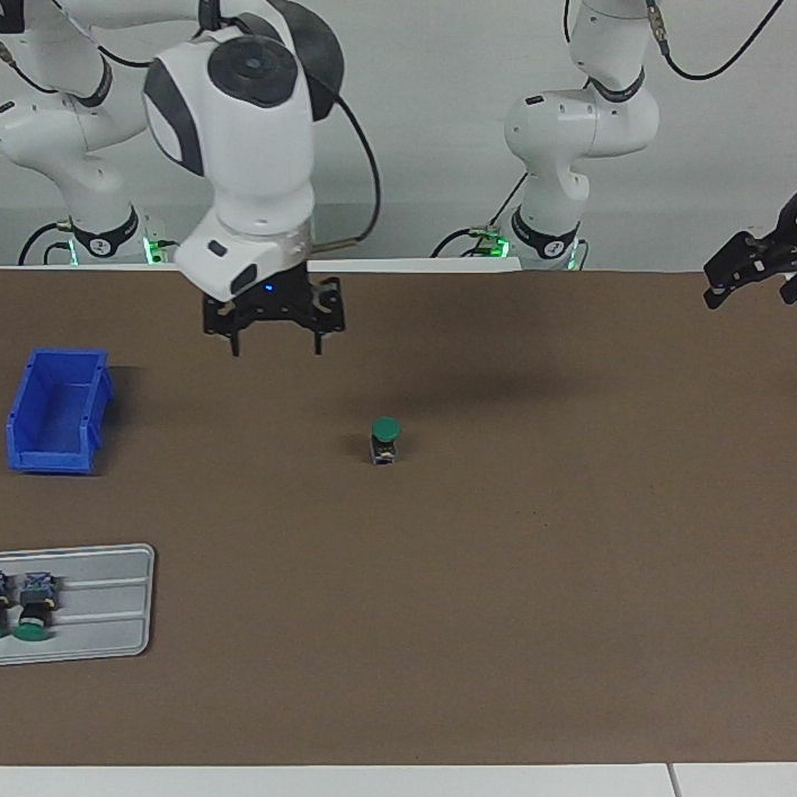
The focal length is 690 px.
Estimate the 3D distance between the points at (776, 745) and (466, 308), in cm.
74.3
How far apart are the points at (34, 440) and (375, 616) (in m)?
0.55
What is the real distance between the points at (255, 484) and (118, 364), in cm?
31.2
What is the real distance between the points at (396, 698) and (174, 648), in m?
0.28
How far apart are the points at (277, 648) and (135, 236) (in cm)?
82.8
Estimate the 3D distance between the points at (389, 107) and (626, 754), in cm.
143.3
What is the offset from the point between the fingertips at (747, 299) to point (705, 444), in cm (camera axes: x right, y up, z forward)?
9.7, -17.7, 26.3
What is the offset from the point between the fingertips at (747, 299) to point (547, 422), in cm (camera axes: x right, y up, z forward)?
-13.4, -14.4, 27.9
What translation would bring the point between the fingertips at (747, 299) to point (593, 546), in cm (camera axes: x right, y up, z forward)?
-10.9, -30.9, 16.4
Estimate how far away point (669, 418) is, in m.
1.06
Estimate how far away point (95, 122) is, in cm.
109.6
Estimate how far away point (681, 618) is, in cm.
88.4
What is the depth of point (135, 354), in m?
1.12
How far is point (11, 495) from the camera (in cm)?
97.1
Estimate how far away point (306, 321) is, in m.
0.73
